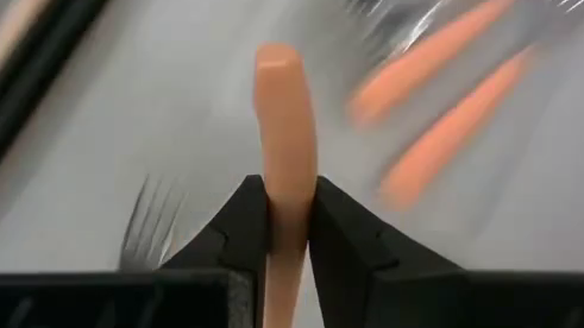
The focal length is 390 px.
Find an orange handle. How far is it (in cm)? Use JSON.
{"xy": [433, 150], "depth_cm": 20.5}
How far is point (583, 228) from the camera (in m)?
0.218
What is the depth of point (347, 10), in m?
0.203
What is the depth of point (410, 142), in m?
0.208
